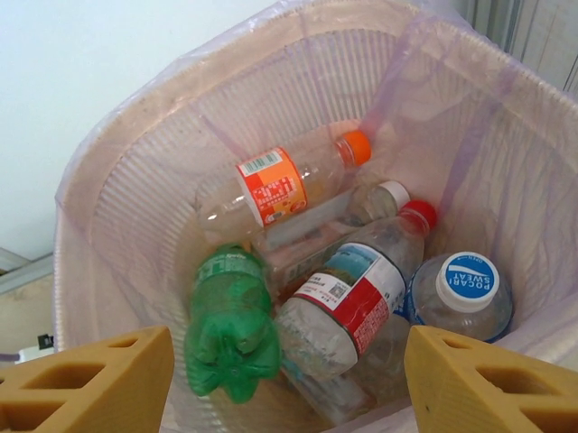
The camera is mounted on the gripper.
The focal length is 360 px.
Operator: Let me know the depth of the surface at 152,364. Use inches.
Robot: 3.2 inches.
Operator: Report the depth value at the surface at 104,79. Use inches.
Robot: 18.8 inches.
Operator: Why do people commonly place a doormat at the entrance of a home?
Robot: A doormat allows people to wipe dirt and moisture from their shoes before entering.
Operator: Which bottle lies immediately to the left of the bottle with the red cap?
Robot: The green bottle
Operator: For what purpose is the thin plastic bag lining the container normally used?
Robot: Collecting rubbish and keeping the container clean
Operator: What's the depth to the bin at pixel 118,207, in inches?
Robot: 9.8 inches.
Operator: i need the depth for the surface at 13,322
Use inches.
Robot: 23.6 inches.
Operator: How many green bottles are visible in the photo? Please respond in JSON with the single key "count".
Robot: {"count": 1}
